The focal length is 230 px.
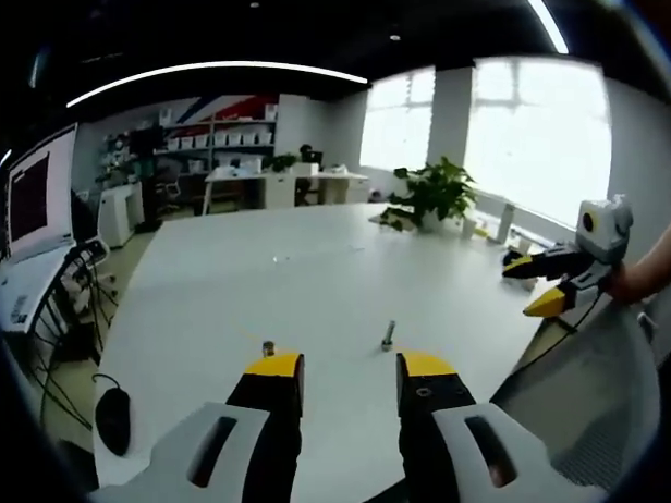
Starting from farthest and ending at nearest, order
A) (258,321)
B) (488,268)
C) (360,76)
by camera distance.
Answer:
(360,76)
(488,268)
(258,321)

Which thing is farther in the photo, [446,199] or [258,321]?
[446,199]

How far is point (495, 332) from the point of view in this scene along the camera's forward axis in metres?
0.38

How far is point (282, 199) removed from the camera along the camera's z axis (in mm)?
2981

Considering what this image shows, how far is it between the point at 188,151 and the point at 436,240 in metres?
5.29

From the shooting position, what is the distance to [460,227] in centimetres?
116.2

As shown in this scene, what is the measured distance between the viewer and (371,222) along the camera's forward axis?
1047mm

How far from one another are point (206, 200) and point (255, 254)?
263.4 centimetres

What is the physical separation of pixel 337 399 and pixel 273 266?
402mm

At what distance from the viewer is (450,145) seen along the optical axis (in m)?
2.42

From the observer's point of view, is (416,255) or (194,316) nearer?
(194,316)

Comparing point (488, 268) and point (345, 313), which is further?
point (488, 268)

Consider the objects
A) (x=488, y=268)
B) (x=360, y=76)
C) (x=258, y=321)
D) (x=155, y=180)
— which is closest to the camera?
(x=258, y=321)

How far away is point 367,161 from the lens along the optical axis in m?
4.13

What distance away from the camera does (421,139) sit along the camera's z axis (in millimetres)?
3011

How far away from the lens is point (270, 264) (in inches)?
24.01

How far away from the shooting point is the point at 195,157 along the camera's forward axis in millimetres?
4132

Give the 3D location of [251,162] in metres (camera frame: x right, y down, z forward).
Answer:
(-1.248, -1.297, 3.054)

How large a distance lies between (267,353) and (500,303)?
56.7 cm

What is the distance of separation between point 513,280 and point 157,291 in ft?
3.44

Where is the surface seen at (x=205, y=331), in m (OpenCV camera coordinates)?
(-0.236, 0.142, 0.350)

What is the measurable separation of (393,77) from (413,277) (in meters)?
4.15

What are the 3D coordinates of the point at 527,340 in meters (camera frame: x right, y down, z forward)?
(0.421, 0.197, 0.348)
